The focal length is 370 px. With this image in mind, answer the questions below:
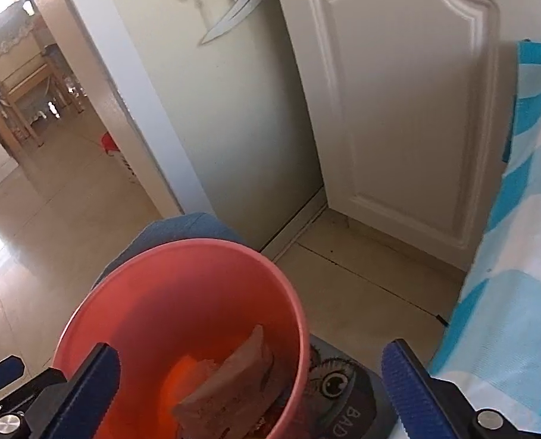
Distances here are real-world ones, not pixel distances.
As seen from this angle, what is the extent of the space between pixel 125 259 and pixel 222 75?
390mm

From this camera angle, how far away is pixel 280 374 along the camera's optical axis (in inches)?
15.37

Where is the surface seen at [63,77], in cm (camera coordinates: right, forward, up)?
(-137.2, 205.2, 99.0)

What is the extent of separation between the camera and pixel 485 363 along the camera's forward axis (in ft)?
0.38

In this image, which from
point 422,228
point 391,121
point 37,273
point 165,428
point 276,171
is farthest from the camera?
point 37,273

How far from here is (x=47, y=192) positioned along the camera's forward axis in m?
1.56

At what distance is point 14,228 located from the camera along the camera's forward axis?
4.729 ft

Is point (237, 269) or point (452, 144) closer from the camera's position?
point (237, 269)

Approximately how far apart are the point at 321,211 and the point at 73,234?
93.5 centimetres

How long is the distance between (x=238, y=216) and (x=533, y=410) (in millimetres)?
711

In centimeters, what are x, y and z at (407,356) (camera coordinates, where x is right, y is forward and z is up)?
(4.1, 9.7, -3.9)

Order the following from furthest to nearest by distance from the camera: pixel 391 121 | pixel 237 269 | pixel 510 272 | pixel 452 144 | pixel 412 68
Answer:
pixel 391 121 → pixel 452 144 → pixel 412 68 → pixel 237 269 → pixel 510 272

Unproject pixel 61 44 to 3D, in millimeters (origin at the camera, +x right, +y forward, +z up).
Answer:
(-369, 528, 325)

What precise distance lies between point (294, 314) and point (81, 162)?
172.2 cm

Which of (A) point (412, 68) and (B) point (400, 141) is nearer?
(A) point (412, 68)

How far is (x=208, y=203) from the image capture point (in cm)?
65.9

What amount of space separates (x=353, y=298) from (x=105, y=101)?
63.9cm

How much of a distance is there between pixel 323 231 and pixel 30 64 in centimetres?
209.9

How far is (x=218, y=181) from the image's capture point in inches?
27.63

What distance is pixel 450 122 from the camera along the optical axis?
47.0 cm

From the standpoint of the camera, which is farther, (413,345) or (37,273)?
(37,273)

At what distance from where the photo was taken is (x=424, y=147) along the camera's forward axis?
1.764 ft

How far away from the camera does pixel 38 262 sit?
121.1 cm
